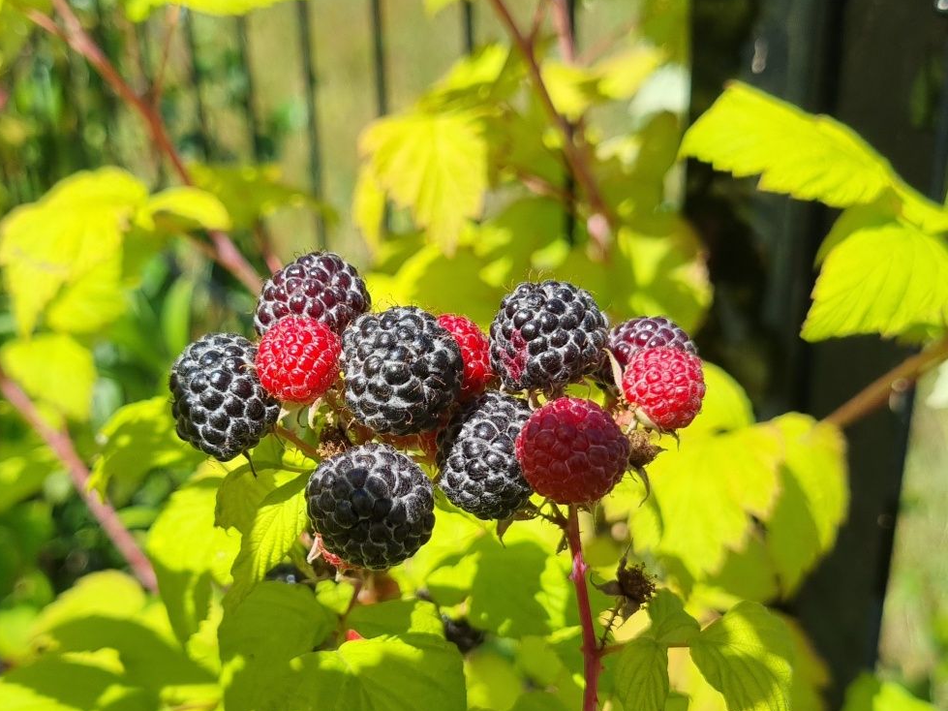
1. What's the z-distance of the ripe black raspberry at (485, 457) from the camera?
18.7 cm
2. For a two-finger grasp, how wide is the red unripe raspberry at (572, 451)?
1.2 cm
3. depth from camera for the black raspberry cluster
18.8 cm
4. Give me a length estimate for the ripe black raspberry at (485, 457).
1.4 cm
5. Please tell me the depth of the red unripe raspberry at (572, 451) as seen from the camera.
17.9 cm
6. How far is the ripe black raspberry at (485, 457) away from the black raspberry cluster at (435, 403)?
0.9 cm
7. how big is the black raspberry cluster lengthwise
6.1 cm
